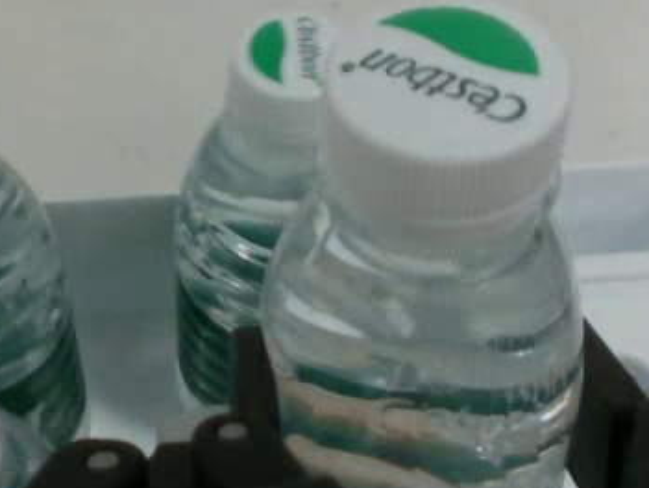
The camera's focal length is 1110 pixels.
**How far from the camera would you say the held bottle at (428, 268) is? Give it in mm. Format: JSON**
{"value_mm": 155}

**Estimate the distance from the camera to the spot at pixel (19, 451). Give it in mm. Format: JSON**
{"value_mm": 247}

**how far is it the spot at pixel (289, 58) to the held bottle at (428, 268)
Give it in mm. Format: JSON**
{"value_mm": 139}

